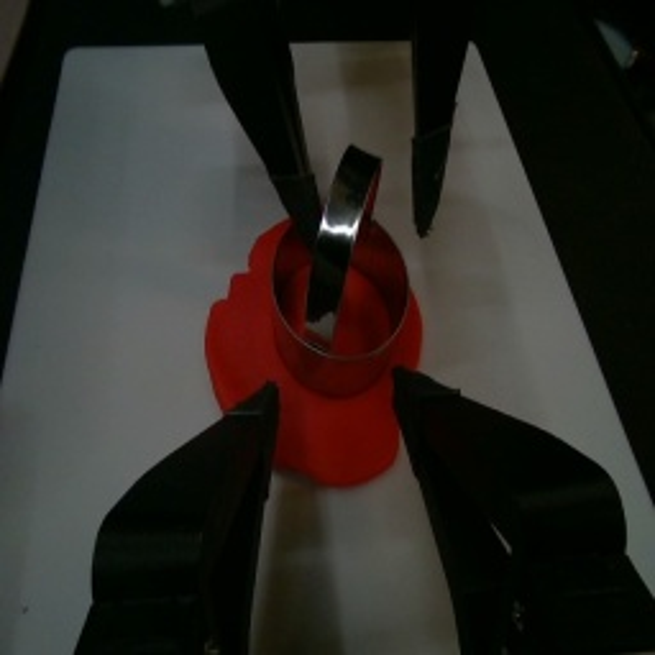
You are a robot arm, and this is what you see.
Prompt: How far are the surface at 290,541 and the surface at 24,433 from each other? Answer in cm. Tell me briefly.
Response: The distance is about 11.3 centimeters.

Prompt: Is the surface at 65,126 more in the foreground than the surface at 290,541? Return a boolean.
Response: False

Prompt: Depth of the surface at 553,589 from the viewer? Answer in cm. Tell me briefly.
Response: Estimated at 6.8 centimeters.

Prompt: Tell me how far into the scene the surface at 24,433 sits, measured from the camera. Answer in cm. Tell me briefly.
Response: About 16.0 centimeters from the camera.

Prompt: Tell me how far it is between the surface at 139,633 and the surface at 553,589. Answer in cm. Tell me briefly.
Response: It's about 7.1 centimeters.

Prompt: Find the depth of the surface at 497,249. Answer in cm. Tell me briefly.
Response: About 21.7 centimeters.

